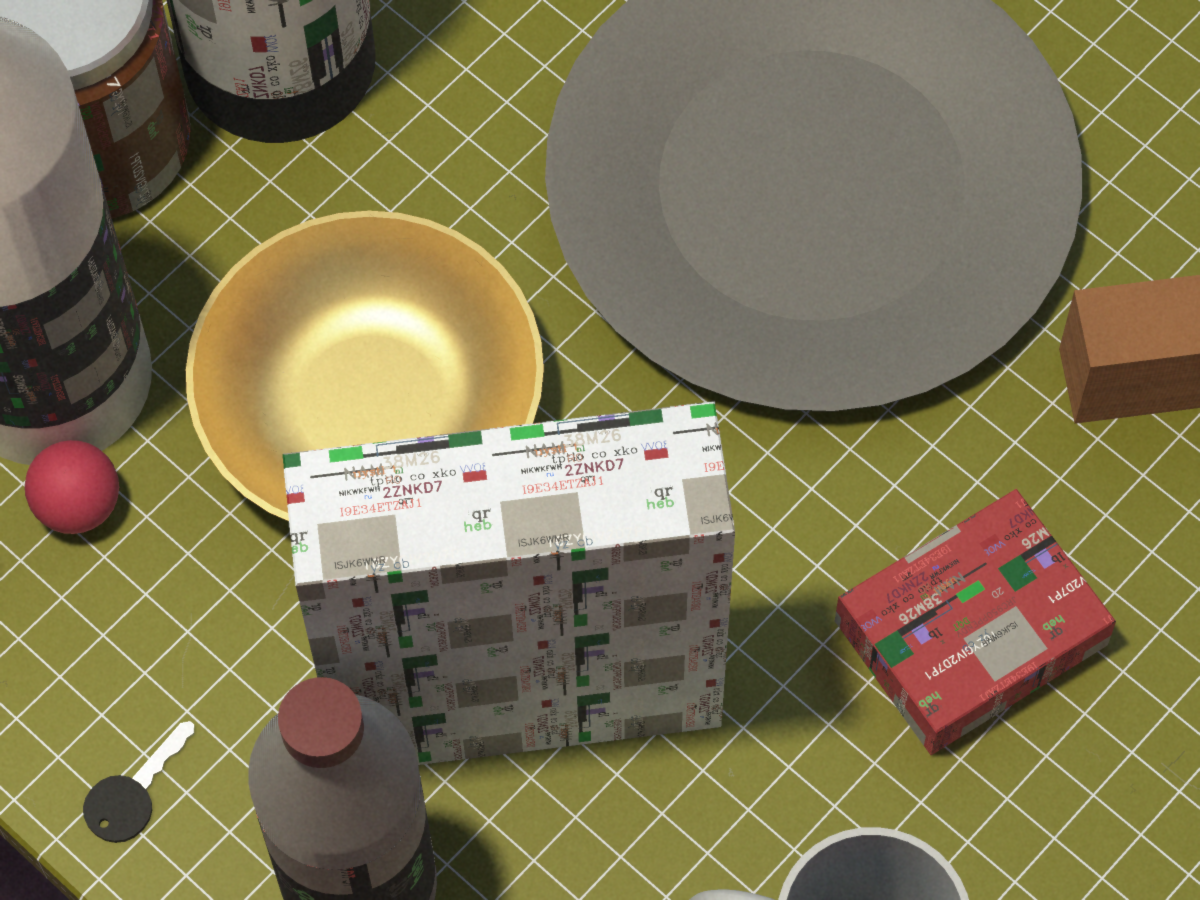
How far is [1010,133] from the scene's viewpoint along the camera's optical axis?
1563 mm

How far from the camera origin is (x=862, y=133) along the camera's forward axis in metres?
1.57

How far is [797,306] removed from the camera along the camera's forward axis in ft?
5.04

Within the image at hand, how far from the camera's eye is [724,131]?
1.57 metres

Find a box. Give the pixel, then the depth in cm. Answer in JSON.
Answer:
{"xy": [974, 621], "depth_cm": 144.8}

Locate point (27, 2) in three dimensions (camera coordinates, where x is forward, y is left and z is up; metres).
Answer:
(1.459, 0.239, 0.187)

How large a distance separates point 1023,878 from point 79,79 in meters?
0.51

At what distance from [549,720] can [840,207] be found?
0.934ft

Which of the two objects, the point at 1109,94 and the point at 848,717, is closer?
the point at 848,717

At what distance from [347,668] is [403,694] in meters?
0.04

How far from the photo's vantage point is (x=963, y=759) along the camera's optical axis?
145.5 cm

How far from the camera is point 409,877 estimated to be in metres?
1.36

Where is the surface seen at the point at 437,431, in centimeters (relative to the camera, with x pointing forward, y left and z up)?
(151.4, 7.0, 0.8)

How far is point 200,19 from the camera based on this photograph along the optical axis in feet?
4.89

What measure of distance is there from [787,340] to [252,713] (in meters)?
0.28

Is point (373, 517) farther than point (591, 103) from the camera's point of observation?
No

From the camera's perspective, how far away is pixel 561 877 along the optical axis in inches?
56.54

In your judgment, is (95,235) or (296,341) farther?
(296,341)

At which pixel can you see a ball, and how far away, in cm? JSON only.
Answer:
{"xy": [71, 487], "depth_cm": 146.7}
